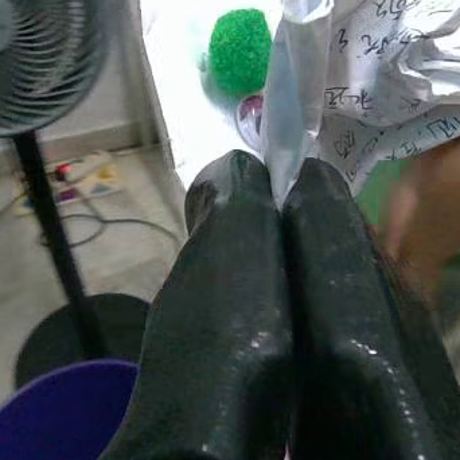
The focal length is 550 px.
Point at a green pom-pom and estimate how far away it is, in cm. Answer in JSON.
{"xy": [241, 42], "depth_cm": 11.7}
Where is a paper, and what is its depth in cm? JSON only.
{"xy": [413, 38], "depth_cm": 10.0}
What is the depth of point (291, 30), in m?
0.085
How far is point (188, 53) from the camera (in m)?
0.123
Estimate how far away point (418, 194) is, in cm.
82.1
